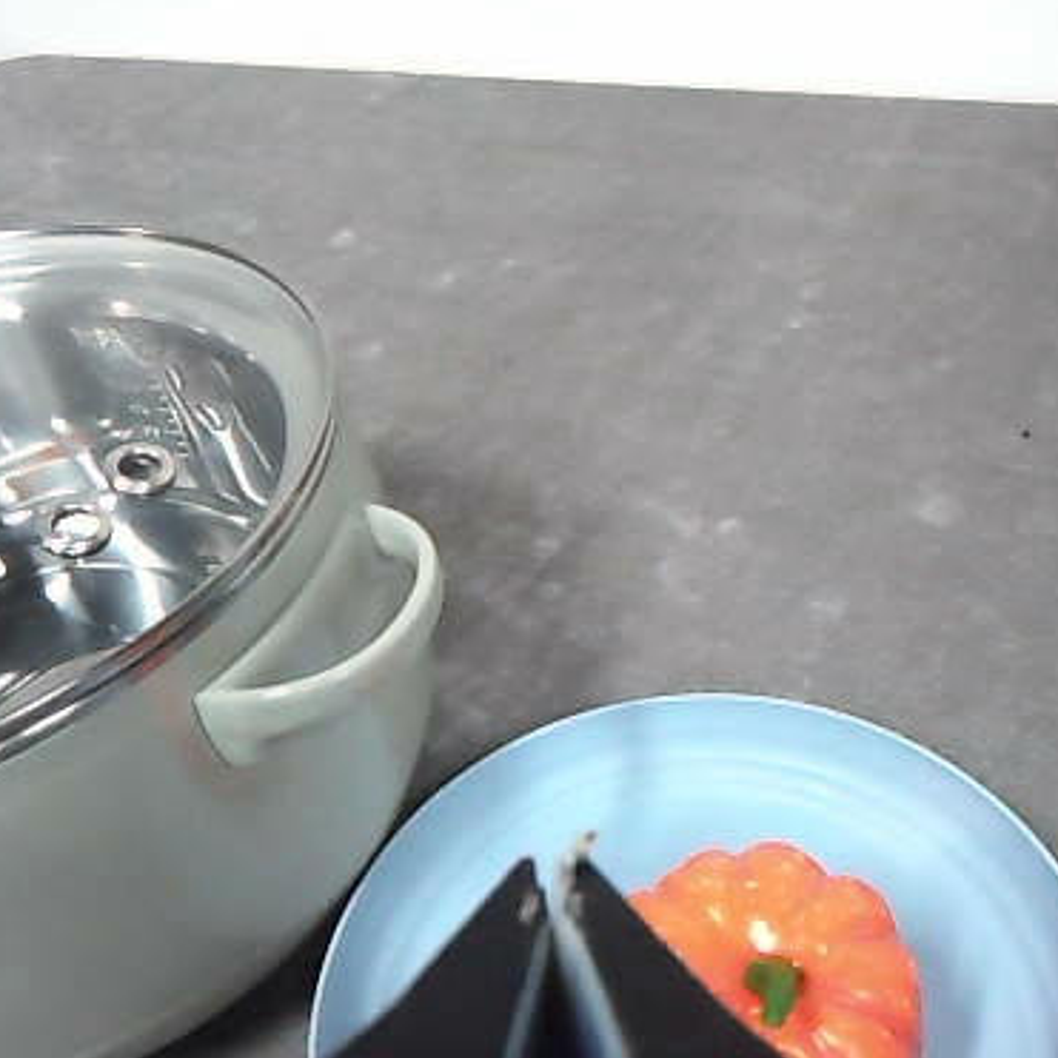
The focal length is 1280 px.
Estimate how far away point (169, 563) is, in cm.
42.5
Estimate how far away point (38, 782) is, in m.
0.265
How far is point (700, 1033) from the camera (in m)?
0.092
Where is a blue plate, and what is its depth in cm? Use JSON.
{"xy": [674, 777], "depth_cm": 39.0}
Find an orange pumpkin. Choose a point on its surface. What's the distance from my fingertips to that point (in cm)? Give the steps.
Where the fingertips would meet: pixel (552, 891), depth: about 13.4 cm
Orange pumpkin: pixel (794, 945), depth: about 29.2 cm
Ahead = object depth - fingertip depth = 29.2 - 13.4 = 15.8 cm
Right of the fingertips: about 5.5 cm
Down from the fingertips: about 4.3 cm
Straight-line distance = sqrt(ahead^2 + right^2 + down^2) = sqrt(15.8^2 + 5.5^2 + 4.3^2) = 17.3 cm
